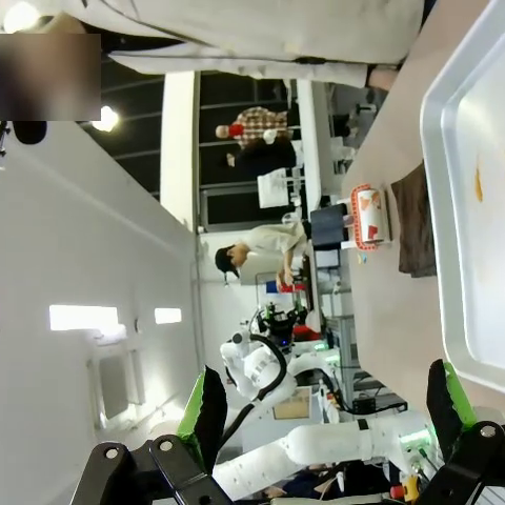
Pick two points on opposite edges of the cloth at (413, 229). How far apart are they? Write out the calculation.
Actual size ≈ 16.7 cm
Opposite edges: (409, 174), (418, 276)
Apparent size = sqrt((418 - 409)^2 + (276 - 174)^2) = 102 px
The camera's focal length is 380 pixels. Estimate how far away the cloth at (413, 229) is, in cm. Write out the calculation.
Distance from the camera = focal length * actual size / apparent size = 380 * 16.7 / 102 = 62.2 cm
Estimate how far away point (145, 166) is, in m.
5.32
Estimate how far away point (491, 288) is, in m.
0.39
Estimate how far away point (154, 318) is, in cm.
407.5
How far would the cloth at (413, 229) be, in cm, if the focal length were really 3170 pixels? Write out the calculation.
Distance from the camera = focal length * actual size / apparent size = 3170 * 16.7 / 102 = 519.0 cm
